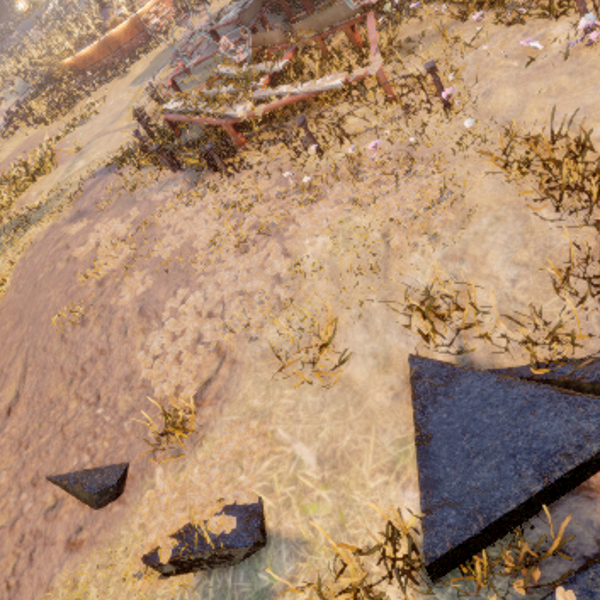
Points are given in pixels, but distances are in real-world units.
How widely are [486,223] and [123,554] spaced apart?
503 cm

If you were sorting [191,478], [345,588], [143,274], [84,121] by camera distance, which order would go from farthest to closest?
[84,121] > [143,274] > [191,478] > [345,588]

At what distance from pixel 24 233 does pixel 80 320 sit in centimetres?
653

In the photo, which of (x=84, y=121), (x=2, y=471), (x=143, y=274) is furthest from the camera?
(x=84, y=121)

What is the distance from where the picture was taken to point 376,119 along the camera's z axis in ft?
27.8

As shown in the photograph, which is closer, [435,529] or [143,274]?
[435,529]

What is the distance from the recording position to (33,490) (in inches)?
279

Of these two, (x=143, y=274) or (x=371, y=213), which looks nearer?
(x=371, y=213)

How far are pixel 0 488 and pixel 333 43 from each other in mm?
10521

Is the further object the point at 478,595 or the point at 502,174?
the point at 502,174

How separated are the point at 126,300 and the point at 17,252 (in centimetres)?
638

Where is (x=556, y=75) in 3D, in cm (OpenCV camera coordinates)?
(323, -290, 700)

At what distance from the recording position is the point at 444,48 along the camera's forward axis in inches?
340

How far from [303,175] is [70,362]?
4.66 metres

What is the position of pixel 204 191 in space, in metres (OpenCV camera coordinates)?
(-1.78, -2.04, 9.75)

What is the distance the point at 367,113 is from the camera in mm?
8734

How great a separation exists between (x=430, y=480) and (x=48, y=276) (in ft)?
29.9

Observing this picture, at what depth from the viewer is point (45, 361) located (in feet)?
28.9

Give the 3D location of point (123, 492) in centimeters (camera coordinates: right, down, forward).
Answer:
(-201, 209, 634)

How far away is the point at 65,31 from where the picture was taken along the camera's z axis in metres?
36.9

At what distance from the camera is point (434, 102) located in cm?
798

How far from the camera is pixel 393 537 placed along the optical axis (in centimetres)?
451

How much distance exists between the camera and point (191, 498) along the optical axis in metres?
5.82
